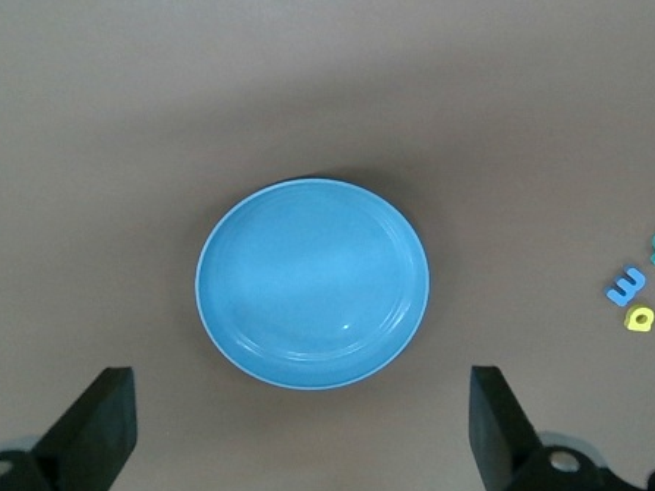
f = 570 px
> Estimate how much forward motion is left before the fingertips come level with the blue plate at (314, 276). (in centimeters)
The blue plate at (314, 276): 33.1 centimetres.
